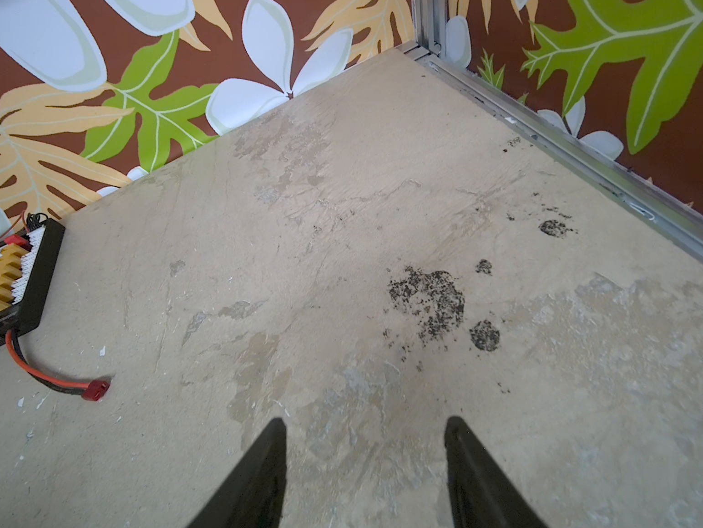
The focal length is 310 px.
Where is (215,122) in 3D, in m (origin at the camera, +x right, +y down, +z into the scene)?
(-0.188, -0.184, 0.434)

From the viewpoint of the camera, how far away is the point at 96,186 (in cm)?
43.2

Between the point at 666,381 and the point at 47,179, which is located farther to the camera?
the point at 47,179

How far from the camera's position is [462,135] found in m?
0.295

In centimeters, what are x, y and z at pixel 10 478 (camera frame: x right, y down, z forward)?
(-24.4, 14.3, 23.2)

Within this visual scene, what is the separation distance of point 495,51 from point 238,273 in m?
0.389

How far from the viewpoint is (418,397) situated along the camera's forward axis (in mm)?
188

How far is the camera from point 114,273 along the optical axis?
1.052ft

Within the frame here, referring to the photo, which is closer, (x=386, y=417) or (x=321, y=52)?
(x=386, y=417)

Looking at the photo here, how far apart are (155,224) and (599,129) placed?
47.0 centimetres

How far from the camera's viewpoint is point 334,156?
33.0 centimetres

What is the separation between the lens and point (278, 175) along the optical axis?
337mm

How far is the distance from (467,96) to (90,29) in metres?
0.401

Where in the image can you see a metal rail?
(613, 177)

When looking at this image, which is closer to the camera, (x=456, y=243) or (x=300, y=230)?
(x=456, y=243)

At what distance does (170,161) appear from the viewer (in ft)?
1.464

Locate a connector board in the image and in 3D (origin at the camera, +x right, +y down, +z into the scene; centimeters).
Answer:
(7, 287), at (-34.5, 2.2, 32.4)

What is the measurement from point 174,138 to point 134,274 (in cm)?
20.8

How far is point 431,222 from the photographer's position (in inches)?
9.91
